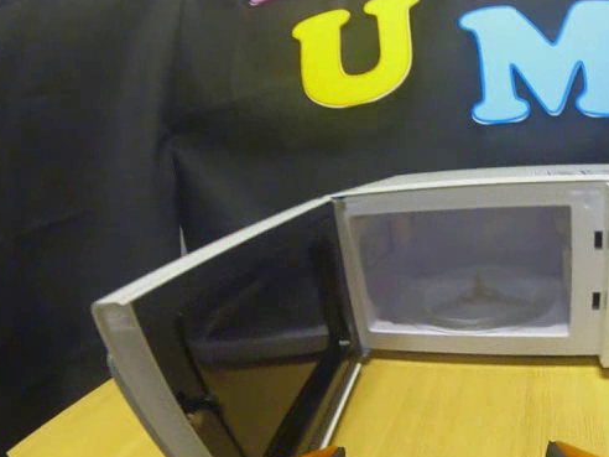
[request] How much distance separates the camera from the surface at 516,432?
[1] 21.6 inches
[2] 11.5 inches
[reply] 2
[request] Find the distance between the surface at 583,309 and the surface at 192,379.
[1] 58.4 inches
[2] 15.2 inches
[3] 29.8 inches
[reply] 2
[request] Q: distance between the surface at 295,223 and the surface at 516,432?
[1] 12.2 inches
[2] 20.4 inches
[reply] 1
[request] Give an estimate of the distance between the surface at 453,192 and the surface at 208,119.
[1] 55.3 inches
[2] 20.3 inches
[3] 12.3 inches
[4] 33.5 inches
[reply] 4
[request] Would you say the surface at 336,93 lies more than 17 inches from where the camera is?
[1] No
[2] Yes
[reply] 2
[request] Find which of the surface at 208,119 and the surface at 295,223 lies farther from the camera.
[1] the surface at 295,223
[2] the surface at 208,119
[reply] 2
